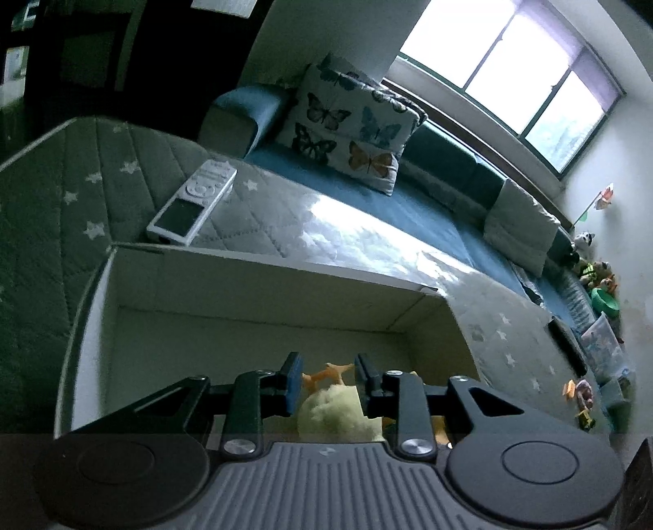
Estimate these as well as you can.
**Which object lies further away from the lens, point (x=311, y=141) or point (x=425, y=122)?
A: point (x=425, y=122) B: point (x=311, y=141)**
A

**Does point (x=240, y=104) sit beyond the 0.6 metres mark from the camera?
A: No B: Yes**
B

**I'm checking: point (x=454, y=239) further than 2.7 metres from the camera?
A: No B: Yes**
A

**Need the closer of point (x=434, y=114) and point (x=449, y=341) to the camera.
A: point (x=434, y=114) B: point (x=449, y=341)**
B

